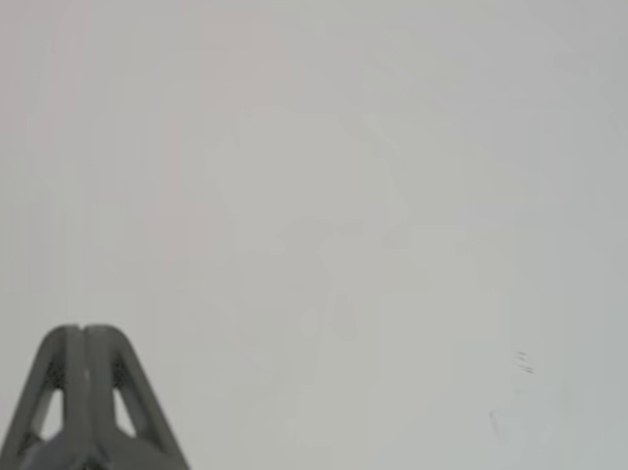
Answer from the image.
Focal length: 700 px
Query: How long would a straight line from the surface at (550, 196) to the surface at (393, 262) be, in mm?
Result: 137 millimetres.
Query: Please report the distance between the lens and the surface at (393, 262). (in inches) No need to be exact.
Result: 27 inches.
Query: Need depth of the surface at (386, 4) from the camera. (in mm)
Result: 557 millimetres.
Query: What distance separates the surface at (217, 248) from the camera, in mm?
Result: 645 millimetres.
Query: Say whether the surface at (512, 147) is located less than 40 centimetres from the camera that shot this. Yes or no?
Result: No.
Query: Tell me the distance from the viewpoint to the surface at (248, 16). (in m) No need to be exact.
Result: 0.54 metres.
